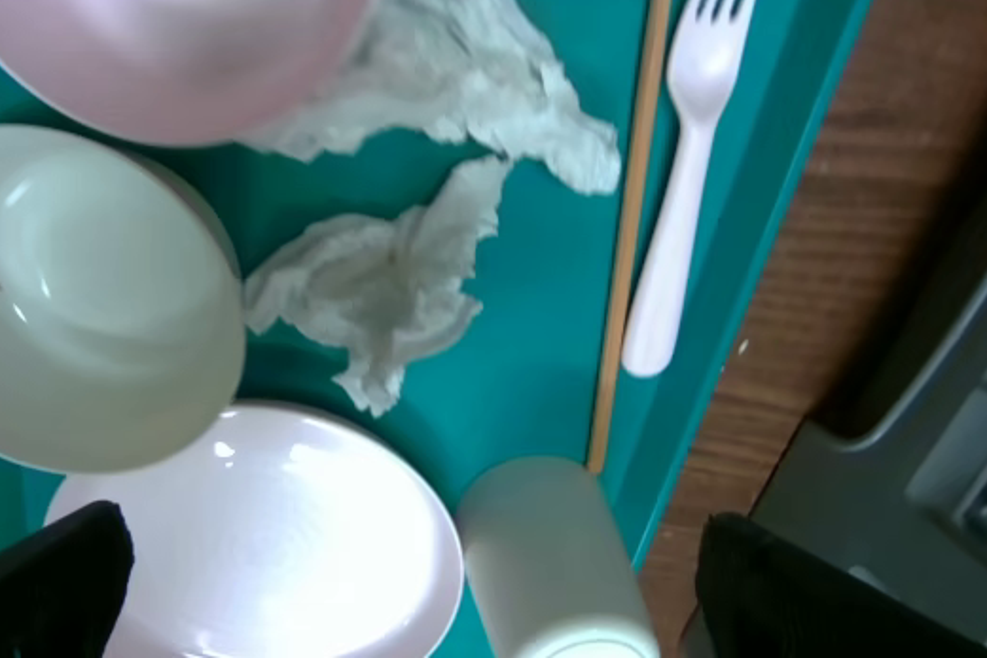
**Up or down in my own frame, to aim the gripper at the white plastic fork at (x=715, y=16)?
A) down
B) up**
B

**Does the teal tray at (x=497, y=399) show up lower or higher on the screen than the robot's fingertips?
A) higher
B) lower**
A

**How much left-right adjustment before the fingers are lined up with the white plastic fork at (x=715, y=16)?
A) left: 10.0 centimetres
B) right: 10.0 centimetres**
B

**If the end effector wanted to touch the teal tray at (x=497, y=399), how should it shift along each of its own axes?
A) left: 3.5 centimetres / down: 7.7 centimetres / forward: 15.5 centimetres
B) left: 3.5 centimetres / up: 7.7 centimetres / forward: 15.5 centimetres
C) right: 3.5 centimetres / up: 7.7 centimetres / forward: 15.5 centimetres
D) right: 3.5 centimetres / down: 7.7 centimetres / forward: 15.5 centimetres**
D

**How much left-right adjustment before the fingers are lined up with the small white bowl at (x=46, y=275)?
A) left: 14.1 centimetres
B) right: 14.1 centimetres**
A

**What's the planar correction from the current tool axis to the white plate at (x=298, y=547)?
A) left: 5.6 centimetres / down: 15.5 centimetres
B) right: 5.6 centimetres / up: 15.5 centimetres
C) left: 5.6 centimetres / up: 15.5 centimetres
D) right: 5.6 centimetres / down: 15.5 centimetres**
A

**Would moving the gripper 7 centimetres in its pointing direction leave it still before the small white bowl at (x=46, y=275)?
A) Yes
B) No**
A

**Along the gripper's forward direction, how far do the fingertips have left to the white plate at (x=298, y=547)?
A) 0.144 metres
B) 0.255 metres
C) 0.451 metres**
A

